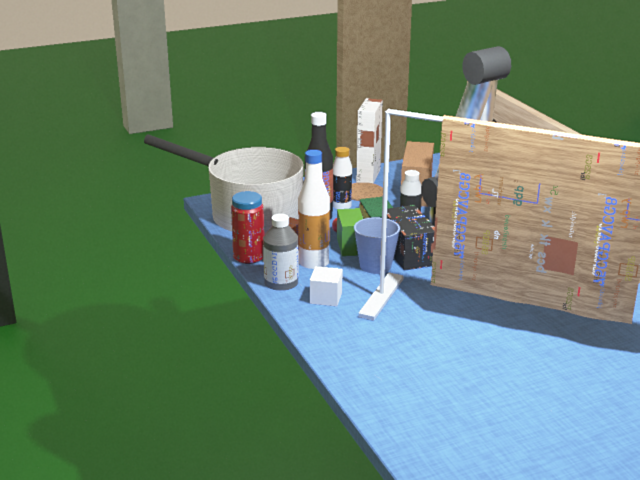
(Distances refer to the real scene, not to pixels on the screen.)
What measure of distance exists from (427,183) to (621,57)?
14.412ft

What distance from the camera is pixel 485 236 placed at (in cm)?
165.9

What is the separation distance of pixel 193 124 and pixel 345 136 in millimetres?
1718

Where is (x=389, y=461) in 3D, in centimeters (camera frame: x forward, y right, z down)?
(140.7, 10.0, 31.8)

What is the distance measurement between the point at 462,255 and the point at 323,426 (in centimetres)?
121.9

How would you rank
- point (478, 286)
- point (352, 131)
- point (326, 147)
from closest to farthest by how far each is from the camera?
point (478, 286) < point (326, 147) < point (352, 131)

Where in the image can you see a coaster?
(366, 190)

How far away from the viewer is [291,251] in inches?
71.10

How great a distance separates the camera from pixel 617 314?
1.624 m

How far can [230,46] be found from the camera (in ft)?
20.064

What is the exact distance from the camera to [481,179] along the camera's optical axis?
162.0 centimetres

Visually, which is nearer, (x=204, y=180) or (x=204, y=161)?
(x=204, y=161)

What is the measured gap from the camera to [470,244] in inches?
65.96

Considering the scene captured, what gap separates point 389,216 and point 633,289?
1.722 ft

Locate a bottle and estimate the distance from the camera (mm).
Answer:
(280, 255), 1801 mm

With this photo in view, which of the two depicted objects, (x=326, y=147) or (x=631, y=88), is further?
(x=631, y=88)

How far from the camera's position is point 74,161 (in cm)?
448.0

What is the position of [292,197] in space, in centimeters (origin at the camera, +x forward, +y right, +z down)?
(204.2, -5.7, -8.9)

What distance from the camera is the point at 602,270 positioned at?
1.598 m
